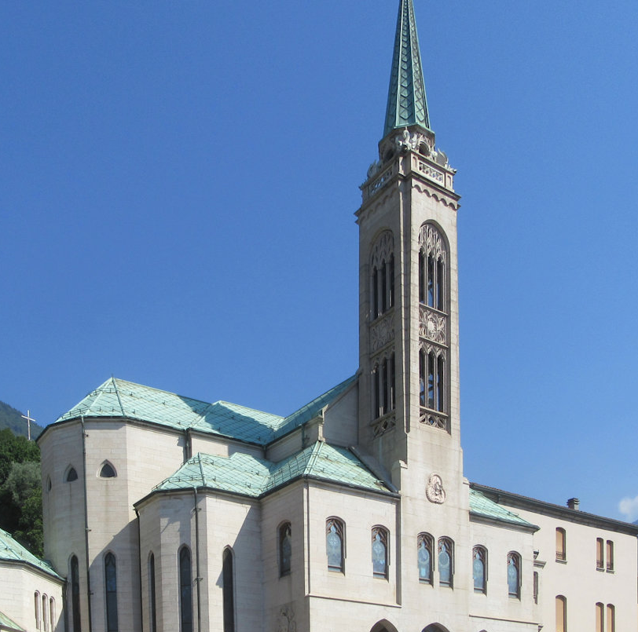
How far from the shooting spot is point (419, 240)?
46681 millimetres

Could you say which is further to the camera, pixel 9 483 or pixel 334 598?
pixel 9 483

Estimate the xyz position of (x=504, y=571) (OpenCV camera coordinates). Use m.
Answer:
(8.27, 11.48, 45.20)

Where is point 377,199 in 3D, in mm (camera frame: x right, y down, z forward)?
(2803, -5587, 48709)

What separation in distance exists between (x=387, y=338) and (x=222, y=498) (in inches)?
437

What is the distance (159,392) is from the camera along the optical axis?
49230mm

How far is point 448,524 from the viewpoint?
4353 centimetres

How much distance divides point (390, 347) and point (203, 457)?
32.3 feet

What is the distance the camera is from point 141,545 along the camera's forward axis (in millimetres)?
42468

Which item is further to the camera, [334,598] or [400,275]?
[400,275]

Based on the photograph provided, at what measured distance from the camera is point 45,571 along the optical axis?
137ft

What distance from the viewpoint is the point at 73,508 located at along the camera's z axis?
44304mm

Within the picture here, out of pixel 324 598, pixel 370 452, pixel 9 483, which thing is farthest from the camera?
pixel 9 483

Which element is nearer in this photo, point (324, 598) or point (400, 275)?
point (324, 598)

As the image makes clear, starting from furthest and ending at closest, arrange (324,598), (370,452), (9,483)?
(9,483)
(370,452)
(324,598)

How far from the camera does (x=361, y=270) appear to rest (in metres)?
48.9

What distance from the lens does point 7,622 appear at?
37.3 m

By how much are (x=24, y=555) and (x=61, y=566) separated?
134 inches

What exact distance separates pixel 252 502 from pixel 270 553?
2.29 metres

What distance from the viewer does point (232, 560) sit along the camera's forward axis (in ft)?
132

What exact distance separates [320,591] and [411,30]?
99.2 ft

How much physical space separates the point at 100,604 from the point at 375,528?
1237cm

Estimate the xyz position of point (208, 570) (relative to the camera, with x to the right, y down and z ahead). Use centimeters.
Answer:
(-432, 998, 3902)
